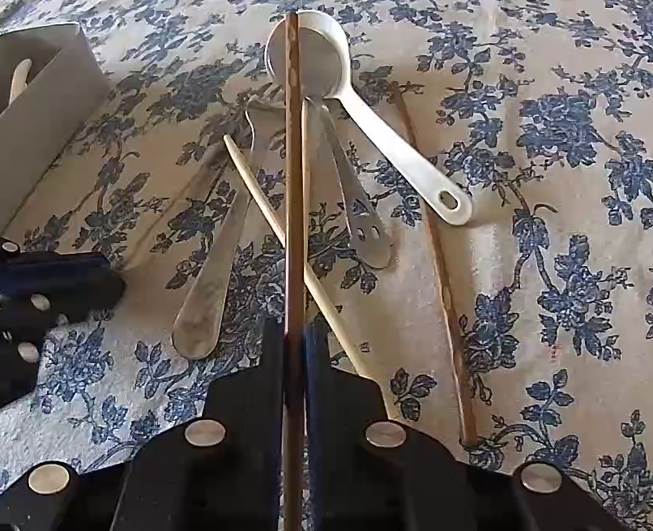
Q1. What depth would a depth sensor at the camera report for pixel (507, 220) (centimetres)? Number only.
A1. 22.1

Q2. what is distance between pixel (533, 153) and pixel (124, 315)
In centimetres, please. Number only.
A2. 21.9

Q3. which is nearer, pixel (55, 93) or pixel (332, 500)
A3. pixel (332, 500)

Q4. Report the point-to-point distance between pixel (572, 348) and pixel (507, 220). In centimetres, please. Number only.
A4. 6.8

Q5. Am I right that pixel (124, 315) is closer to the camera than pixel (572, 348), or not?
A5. no

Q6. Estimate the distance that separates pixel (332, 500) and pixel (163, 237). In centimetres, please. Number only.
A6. 19.3

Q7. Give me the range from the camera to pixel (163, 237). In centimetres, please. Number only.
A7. 24.0

